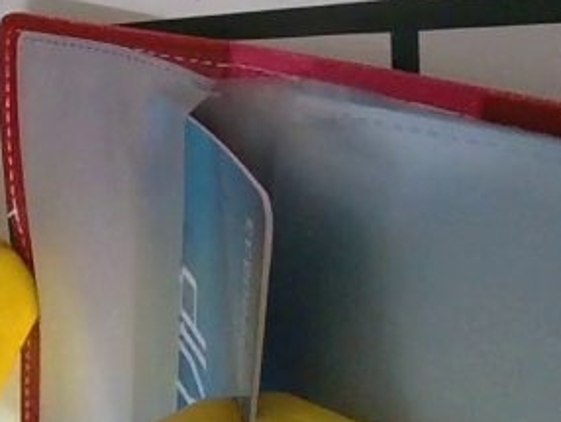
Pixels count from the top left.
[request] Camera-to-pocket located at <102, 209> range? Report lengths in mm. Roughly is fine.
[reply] 133 mm
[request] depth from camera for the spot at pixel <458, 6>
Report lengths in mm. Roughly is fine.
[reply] 88 mm
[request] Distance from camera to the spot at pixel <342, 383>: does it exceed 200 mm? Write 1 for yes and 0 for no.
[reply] 0
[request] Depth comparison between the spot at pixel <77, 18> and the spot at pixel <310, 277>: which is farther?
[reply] the spot at pixel <77, 18>
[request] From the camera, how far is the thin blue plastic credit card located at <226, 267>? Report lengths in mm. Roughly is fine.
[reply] 104 mm
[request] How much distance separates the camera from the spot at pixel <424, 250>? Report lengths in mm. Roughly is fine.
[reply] 88 mm
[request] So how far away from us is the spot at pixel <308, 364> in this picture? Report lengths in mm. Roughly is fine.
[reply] 103 mm
